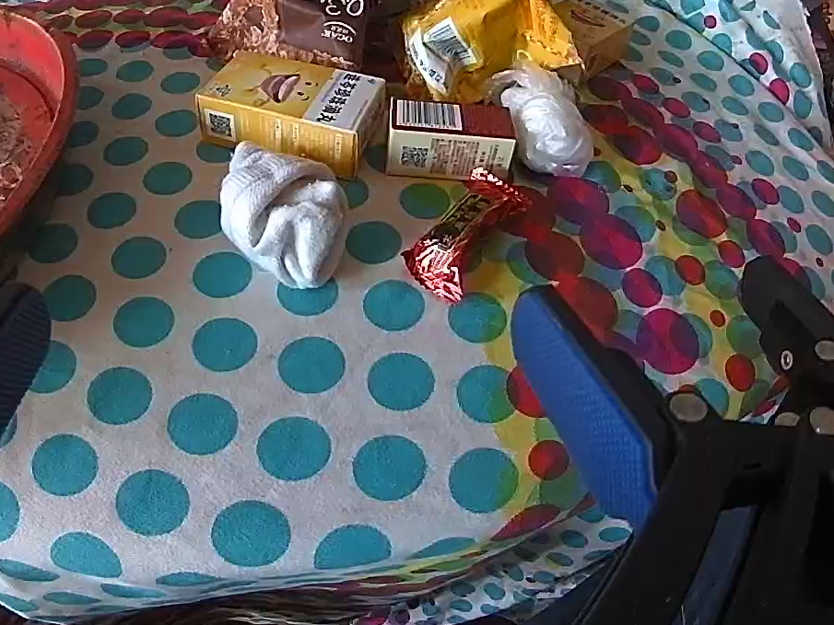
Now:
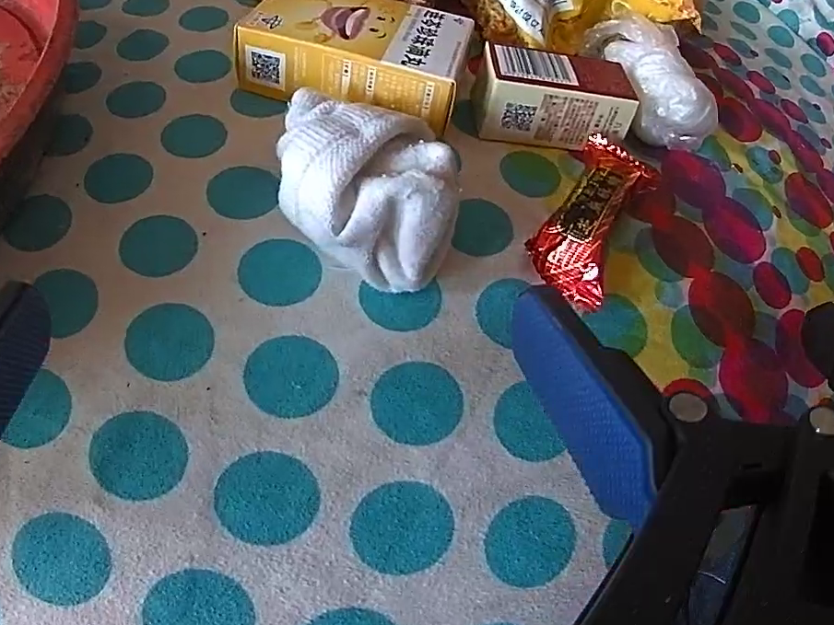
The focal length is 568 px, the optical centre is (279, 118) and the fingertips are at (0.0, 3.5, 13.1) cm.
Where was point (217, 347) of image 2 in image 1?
[175, 325]
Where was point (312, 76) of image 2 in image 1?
[253, 131]
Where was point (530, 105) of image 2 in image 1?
[422, 147]
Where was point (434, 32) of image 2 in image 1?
[348, 92]
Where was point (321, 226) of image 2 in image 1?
[244, 242]
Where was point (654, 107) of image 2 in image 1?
[534, 142]
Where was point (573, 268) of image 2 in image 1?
[441, 272]
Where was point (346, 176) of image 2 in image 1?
[259, 206]
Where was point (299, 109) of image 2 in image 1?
[239, 159]
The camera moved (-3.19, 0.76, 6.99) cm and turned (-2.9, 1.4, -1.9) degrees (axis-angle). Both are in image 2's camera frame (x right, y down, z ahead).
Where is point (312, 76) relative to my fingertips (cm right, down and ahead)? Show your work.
Same point in image 1: (253, 131)
Lens distortion: small
Without the rotation = (253, 131) rotated by (2.9, -1.4, 1.9) degrees = (239, 101)
Parallax in x = 239 - 312 = -73 px
Pixels from centre = 239 - 279 = -40 px
Depth = (focal length * move right - pixels from centre * move ahead) / parallax = (568 * (-3.19) - (-40) * 6.99) / (-73) = (-1811.92 - (-279.6)) / (-73) = -1532.32 / (-73) = 21.0 cm
Right of the camera = (x - centre x) * depth / focal length = (312 - 279) * 21.0 / 568 = 1.2 cm
Down from the camera = (y - centre y) * depth / focal length = (76 - 118) * 21.0 / 568 = -1.6 cm
Offset = (right, down, depth) - fingertips = (1.2, -1.6, 21.0) - (0.0, 3.5, 13.1) = (1.2, -5.1, 7.9) cm
Would the fingertips close on that exact spot? no
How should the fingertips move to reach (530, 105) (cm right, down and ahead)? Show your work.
Same point in image 1: (422, 147)
Lens distortion: too large to triangulate
Depth: about 19.7 cm
Right of the camera: about 9.4 cm
Down from the camera: about -0.5 cm
Offset = (right, down, depth) - fingertips = (9.4, -0.5, 19.7) - (0.0, 3.5, 13.1) = (9.4, -4.0, 6.6) cm
Would the fingertips close on that exact spot? no
